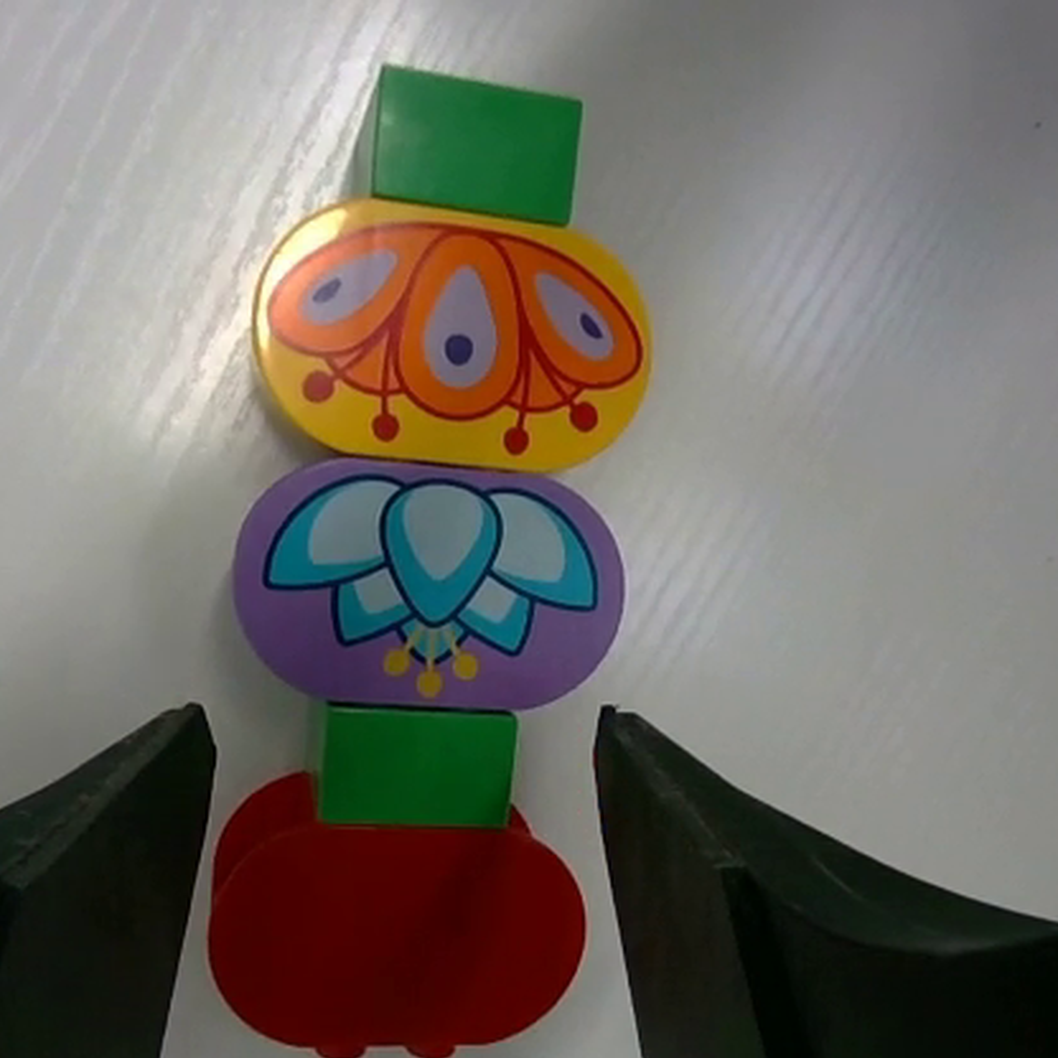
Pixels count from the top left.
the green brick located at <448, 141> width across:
0.8 inches
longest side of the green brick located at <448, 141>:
1.3 inches
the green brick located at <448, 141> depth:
5.9 inches
